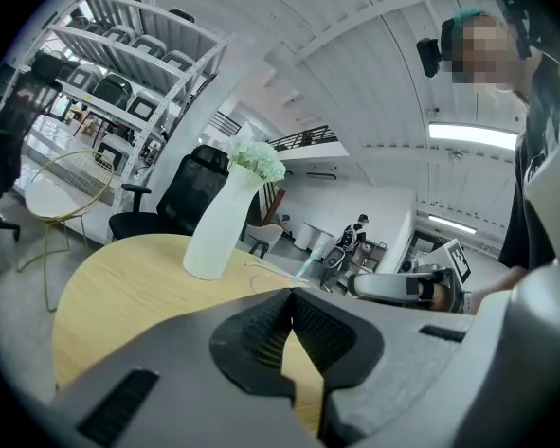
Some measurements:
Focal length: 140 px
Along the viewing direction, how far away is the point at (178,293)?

Somewhere near 20 cm.

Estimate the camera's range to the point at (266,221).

The camera is 417 cm from the point at (266,221).

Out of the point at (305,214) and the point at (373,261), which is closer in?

The nearer one is the point at (373,261).

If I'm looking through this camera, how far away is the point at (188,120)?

Maybe 104 cm.

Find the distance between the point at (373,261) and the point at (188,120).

Just about 376 cm.

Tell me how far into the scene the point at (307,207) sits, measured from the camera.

Somewhere near 465 cm.

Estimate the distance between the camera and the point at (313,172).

Somewhere near 447 cm.

